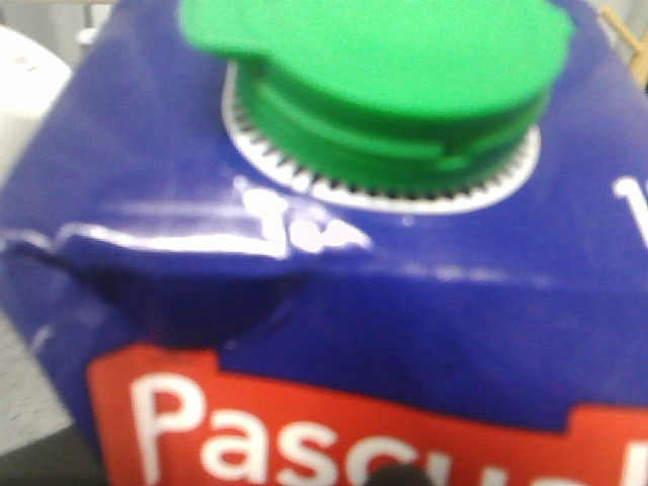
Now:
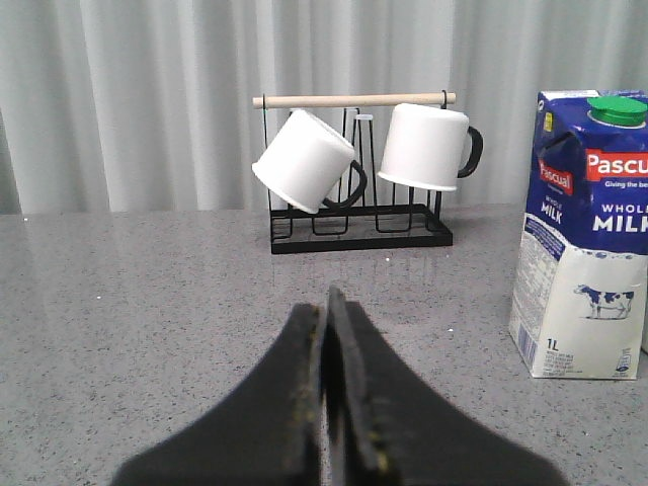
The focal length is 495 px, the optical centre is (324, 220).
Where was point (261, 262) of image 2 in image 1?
out of view
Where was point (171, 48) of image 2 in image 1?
out of view
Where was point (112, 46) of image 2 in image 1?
out of view
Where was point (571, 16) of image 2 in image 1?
out of view
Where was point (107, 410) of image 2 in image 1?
out of view
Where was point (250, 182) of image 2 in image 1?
out of view
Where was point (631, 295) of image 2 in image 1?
out of view
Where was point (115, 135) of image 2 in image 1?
out of view
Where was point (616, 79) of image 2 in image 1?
out of view
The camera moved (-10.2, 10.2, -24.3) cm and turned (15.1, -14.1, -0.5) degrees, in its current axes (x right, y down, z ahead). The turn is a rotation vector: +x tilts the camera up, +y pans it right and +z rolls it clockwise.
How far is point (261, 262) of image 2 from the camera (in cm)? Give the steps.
Match in image 1: out of view, so can't triangulate
Depth by eye ≈ 58.3 cm
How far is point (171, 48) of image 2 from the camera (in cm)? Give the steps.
Match in image 1: out of view, so can't triangulate
Depth by eye ≈ 70.6 cm
